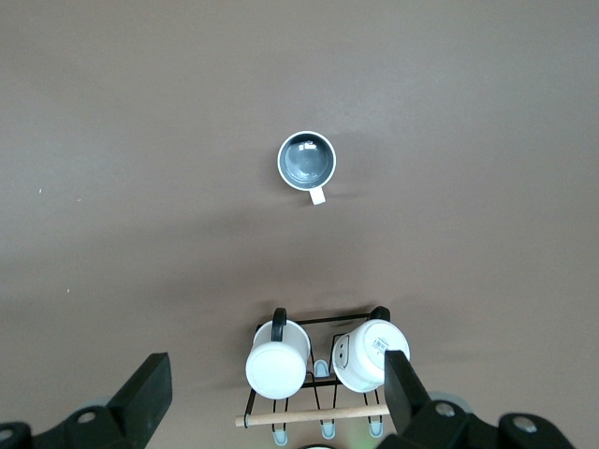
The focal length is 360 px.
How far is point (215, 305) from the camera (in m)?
0.667
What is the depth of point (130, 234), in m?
0.644
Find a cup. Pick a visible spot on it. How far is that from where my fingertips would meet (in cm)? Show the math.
Where the fingertips would meet: pixel (278, 357), depth ~ 16.4 cm
Cup: pixel (306, 161), depth ~ 59.3 cm
Forward = object depth - fingertip depth = 59.3 - 16.4 = 42.9 cm
Right of the fingertips ~ 1.8 cm
Down from the fingertips ~ -16.5 cm
Distance = sqrt(forward**2 + right**2 + down**2) = sqrt(42.9**2 + 1.8**2 + (-16.5)**2) = 46.0 cm
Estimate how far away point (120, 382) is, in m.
0.711
